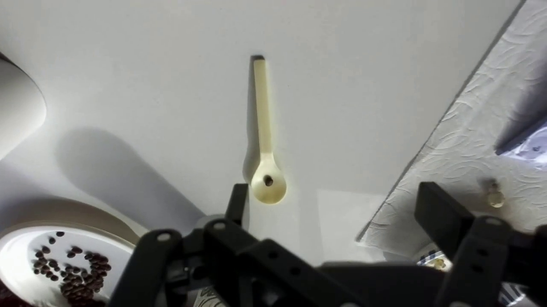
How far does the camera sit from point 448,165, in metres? 0.299m.
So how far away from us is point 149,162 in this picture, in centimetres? About 31.3cm from the camera.
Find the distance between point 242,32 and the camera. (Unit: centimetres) Roughly 24.0cm from the viewpoint.
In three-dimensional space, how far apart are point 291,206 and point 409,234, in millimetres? Roughly 139mm in a straight line.
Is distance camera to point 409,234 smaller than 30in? Yep
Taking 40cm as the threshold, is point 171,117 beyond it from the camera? Nope
